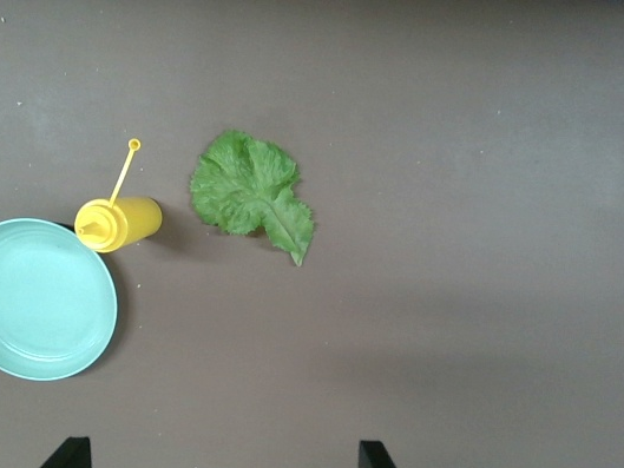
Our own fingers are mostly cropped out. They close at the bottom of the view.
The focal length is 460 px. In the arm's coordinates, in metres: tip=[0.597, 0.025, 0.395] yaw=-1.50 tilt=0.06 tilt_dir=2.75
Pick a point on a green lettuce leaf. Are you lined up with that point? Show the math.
Green lettuce leaf: at (254, 195)
Spot straight below the gripper: (255, 278)
Error right in the picture ≈ 0.000 m
Error up in the picture ≈ 0.099 m
Picture right, in the arm's axes = (cos(yaw), sin(yaw)) = (cos(-1.50), sin(-1.50)) = (0.071, -0.997)
Picture up, in the arm's axes = (-sin(yaw), cos(yaw)) = (0.997, 0.071)
Move = error right · picture right + error up · picture up = 0.000 · (0.071, -0.997) + 0.099 · (0.997, 0.071) = (0.099, 0.007) m
New position = tip + move = (0.597, 0.025) + (0.099, 0.007) = (0.696, 0.032) m
Length of the move = √(0.099² + 0.007²) = 0.099 m
Lined up (within 0.02 m)? 0.099 ≥ 0.02, so no
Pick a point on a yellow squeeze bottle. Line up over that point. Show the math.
Yellow squeeze bottle: at (120, 223)
Spot straight below the gripper: (255, 278)
Error right in the picture ≈ -0.117 m
Error up in the picture ≈ 0.073 m
Picture right, in the arm's axes = (cos(yaw), sin(yaw)) = (cos(-1.50), sin(-1.50)) = (0.071, -0.997)
Picture up, in the arm's axes = (-sin(yaw), cos(yaw)) = (0.997, 0.071)
Move = error right · picture right + error up · picture up = -0.117 · (0.071, -0.997) + 0.073 · (0.997, 0.071) = (0.064, 0.122) m
New position = tip + move = (0.597, 0.025) + (0.064, 0.122) = (0.661, 0.147) m
Length of the move = √(0.064² + 0.122²) = 0.138 m
Already lined up (within 0.02 m)? 0.138 ≥ 0.02, so no
